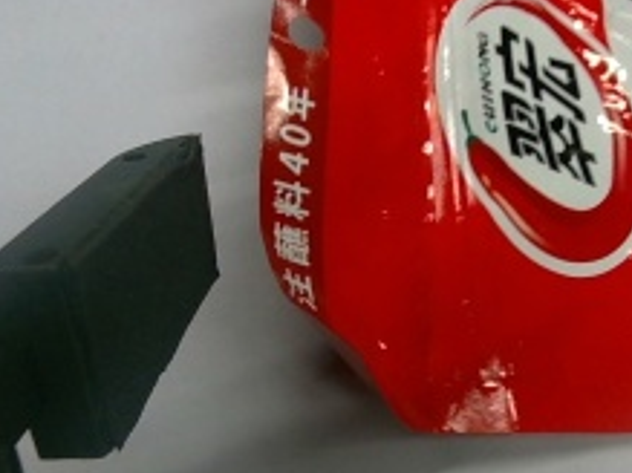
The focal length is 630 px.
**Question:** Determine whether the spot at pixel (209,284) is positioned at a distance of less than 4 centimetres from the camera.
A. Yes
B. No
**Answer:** B. No

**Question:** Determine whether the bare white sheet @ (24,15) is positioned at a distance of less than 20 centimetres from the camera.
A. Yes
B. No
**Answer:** A. Yes

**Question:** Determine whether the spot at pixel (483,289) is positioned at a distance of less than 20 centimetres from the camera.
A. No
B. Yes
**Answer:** B. Yes

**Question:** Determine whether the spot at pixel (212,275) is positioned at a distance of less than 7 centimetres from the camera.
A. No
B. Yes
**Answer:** A. No

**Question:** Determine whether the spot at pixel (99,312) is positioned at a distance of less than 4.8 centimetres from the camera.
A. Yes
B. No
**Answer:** B. No

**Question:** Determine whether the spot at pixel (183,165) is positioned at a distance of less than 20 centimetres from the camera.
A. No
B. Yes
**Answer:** B. Yes

